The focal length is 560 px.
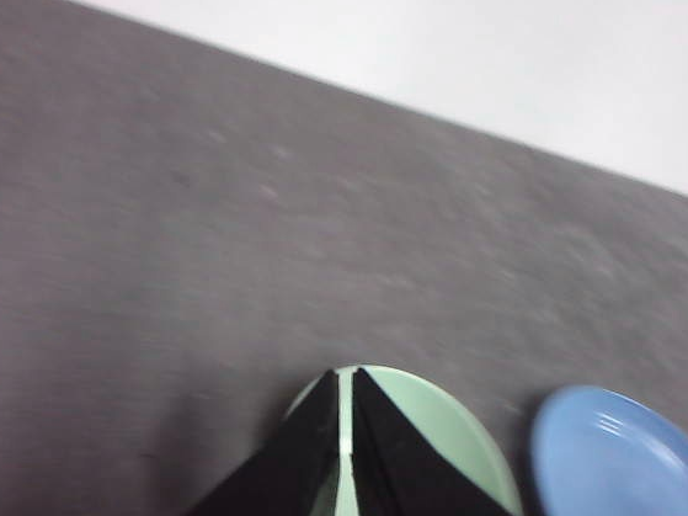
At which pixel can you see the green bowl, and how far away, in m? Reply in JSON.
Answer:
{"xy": [448, 436], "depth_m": 0.343}

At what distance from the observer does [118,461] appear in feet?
0.966

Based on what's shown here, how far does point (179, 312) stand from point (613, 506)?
338 mm

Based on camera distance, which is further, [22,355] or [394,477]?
[22,355]

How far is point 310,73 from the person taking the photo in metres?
0.725

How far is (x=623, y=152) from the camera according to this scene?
0.905 metres

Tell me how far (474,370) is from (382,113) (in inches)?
15.87

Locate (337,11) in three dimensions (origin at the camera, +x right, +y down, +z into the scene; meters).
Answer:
(-0.007, -0.298, 0.675)

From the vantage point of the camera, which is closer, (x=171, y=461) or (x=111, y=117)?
(x=171, y=461)

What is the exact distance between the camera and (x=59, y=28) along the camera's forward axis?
56.6 cm

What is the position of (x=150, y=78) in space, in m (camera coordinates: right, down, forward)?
(-0.196, -0.183, 0.570)

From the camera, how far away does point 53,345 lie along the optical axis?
32.6cm

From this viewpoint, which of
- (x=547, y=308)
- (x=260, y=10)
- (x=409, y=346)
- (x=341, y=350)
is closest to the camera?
(x=341, y=350)

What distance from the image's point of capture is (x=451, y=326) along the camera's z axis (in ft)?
1.586

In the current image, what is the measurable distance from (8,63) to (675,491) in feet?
2.171

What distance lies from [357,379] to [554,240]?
2.029 feet

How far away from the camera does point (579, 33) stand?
2.464 ft

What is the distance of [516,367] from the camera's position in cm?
48.2

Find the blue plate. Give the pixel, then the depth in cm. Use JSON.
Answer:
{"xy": [632, 473], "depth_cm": 43.7}
